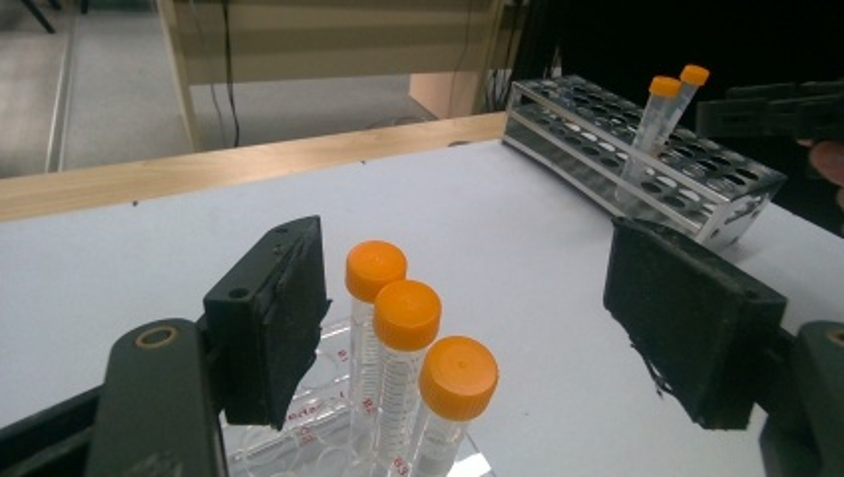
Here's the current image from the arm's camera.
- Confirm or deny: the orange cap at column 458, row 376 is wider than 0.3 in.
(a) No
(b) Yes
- b
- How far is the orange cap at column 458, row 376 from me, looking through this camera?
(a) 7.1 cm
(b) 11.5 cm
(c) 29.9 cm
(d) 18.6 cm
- b
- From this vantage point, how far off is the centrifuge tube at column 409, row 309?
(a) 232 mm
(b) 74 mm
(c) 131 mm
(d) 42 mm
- c
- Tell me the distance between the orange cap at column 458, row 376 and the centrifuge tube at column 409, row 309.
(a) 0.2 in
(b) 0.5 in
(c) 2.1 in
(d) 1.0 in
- d
